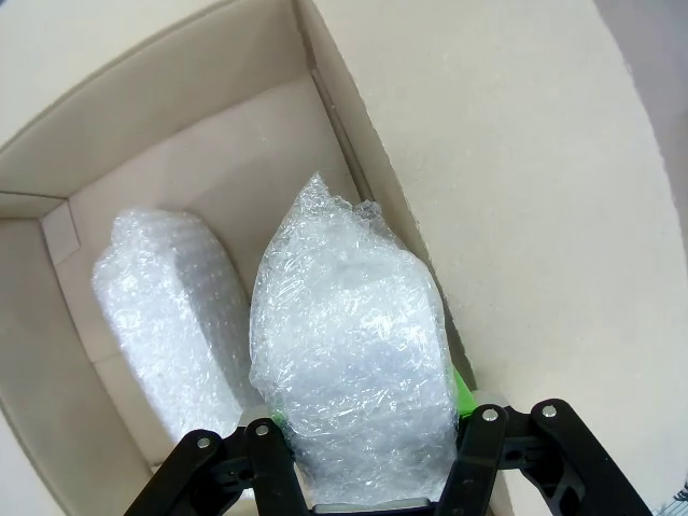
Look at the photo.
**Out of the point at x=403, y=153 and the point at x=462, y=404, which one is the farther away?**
The point at x=403, y=153.

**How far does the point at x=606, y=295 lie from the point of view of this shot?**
0.136 m.

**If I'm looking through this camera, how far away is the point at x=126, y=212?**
0.173 m.

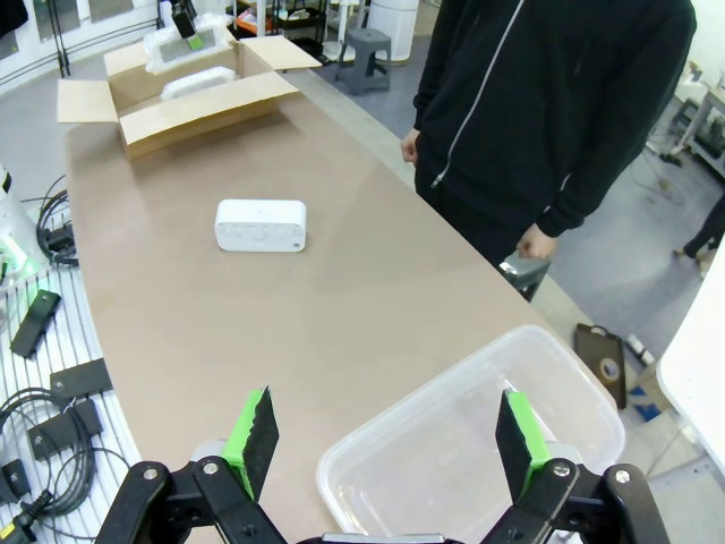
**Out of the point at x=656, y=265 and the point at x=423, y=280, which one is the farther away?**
The point at x=656, y=265.

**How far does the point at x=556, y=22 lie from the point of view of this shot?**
0.510 m.

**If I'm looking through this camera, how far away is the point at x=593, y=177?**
0.657 m.

